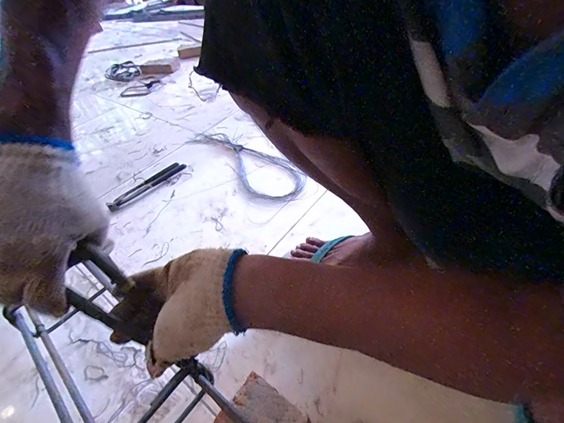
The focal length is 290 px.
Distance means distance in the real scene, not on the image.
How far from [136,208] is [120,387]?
406 mm

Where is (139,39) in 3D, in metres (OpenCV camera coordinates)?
(-0.934, -1.125, 1.915)

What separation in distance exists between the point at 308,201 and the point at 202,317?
490 mm

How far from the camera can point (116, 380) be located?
0.449 meters

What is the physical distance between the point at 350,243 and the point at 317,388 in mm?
231

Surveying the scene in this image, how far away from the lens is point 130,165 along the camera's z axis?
0.853m

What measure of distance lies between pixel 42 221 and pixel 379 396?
443 millimetres

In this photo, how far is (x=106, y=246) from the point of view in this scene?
0.312 meters

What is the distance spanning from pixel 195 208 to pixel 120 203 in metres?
0.193

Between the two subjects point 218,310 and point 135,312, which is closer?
point 218,310

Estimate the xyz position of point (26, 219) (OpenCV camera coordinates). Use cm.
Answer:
(-20.4, 0.6, 23.4)

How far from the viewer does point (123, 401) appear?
1.407 feet

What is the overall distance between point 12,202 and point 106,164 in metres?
0.701

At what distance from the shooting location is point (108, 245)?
0.314m

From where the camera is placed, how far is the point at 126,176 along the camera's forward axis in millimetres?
818

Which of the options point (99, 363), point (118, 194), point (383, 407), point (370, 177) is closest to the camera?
point (370, 177)

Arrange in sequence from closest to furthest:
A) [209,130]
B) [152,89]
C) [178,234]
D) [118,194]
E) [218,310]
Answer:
[218,310] → [178,234] → [118,194] → [209,130] → [152,89]

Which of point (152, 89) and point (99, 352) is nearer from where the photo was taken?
point (99, 352)

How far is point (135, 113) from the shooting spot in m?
1.111

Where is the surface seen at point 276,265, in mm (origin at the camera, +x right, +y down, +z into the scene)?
(-5, 48, 264)

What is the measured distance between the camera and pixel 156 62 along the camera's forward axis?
1.496 m

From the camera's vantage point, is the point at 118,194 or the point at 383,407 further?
the point at 118,194

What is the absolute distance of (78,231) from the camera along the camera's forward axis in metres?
0.261
